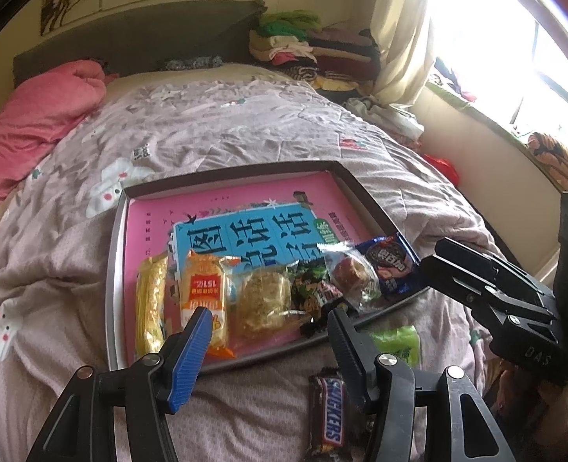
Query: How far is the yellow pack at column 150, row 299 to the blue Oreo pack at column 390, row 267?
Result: ~21.9 centimetres
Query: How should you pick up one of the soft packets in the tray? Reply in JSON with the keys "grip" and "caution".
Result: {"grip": "pinch gently by an edge", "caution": "avoid squeezing or tearing the packet"}
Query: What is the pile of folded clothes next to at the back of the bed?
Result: The grey headboard
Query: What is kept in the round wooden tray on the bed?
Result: The tray is rectangular with dark sides, not round and wooden, and it holds several small packets.
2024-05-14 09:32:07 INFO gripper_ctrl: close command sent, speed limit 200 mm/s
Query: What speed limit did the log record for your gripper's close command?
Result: The log recorded a speed limit of 200 mm/s.
